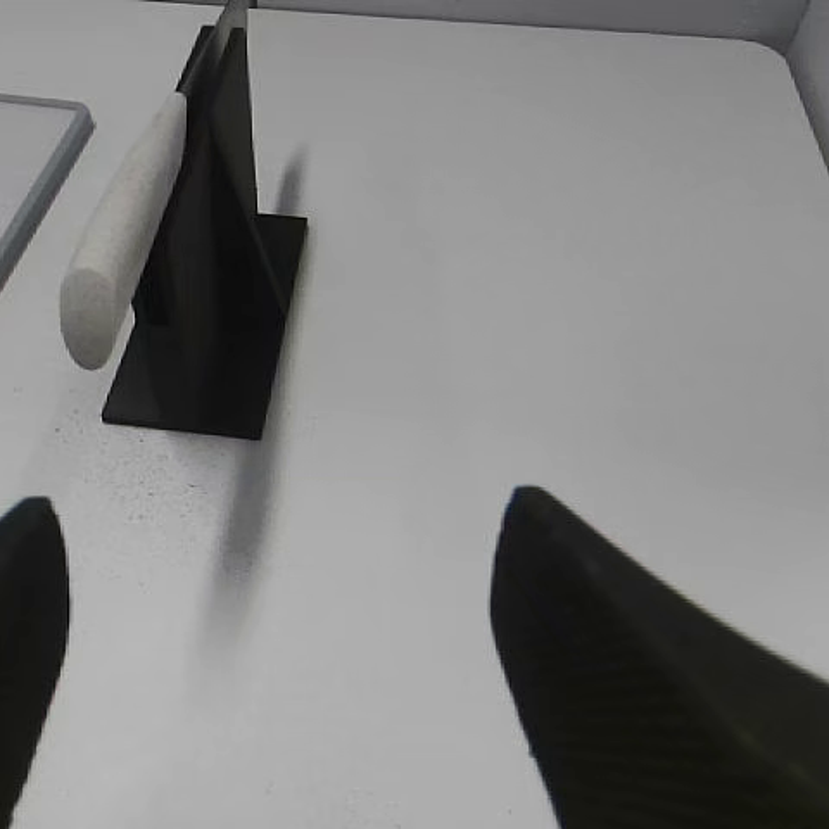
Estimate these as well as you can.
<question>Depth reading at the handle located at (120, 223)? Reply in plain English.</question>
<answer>Around 27.3 cm.</answer>
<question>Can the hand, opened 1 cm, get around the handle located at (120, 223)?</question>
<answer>no</answer>
